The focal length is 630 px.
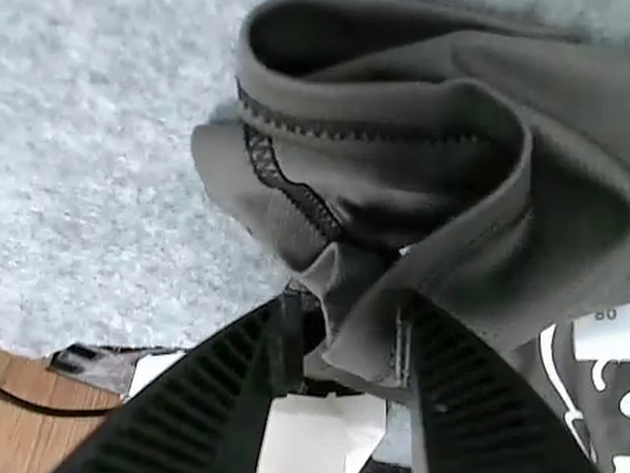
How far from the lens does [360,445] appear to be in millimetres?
263

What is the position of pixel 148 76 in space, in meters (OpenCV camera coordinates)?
(-0.037, -0.035, 0.139)

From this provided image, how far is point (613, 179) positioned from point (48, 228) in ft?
0.49

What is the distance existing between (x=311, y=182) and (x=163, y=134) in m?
0.04

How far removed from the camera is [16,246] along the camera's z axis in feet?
0.63

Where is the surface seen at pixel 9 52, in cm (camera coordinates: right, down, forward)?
(-6.5, -3.9, 13.6)

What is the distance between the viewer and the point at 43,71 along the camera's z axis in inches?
5.50

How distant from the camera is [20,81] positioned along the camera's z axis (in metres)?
0.14

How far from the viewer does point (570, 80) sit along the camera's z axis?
11.6 cm

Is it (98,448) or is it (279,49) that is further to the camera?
(279,49)

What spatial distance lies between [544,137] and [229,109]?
6.9 cm

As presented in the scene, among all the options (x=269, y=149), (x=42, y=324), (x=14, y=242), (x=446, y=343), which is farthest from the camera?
(x=42, y=324)

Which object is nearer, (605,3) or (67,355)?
(605,3)

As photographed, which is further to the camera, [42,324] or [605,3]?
[42,324]

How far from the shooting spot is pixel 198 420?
0.10 m

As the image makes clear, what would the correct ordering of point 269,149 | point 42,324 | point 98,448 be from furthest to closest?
point 42,324, point 269,149, point 98,448

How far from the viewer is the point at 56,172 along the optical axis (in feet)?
0.54

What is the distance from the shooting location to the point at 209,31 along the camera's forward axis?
12.9cm

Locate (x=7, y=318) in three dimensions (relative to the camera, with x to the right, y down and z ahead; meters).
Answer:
(-0.108, 0.029, 0.227)

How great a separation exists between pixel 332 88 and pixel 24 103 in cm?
7.6

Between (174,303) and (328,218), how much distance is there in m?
0.08

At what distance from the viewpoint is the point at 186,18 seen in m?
0.13

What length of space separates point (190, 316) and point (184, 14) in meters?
0.11
